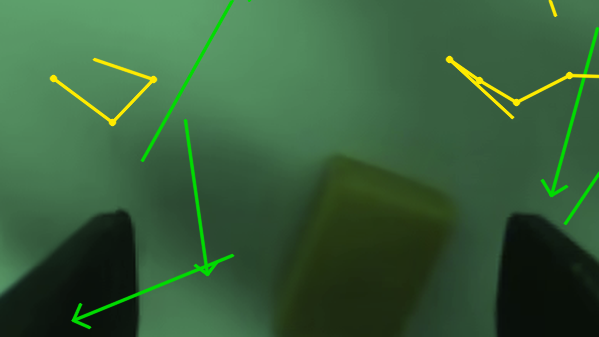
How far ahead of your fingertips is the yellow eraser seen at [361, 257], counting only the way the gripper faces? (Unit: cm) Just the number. 0.6
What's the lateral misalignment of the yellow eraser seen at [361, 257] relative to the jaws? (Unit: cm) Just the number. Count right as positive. +0.8
